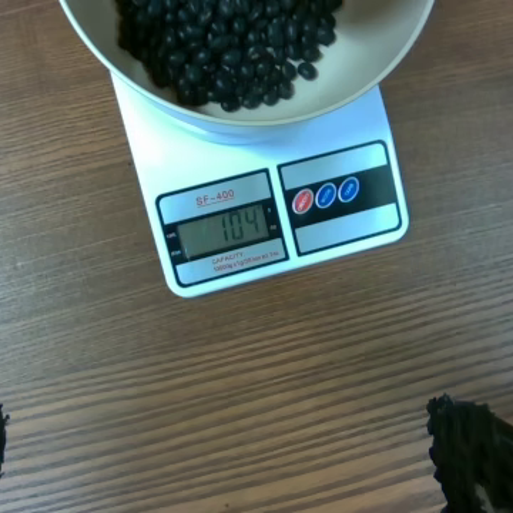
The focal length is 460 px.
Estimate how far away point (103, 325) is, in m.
0.28
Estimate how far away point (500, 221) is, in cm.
30.5
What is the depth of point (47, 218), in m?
0.28
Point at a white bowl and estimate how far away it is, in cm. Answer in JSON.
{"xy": [381, 23], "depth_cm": 22.2}
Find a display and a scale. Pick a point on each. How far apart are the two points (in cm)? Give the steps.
Display: pixel (232, 228), depth ≈ 27.2 cm
Scale: pixel (277, 200), depth ≈ 27.2 cm
Gap across the image ≈ 3.1 cm
Depth gap = 27.2 - 27.2 = 0.0 cm
Straight-line distance = sqrt(gap across the image^2 + depth gap^2) = sqrt(3.1^2 + 0.0^2) = 3.1 cm
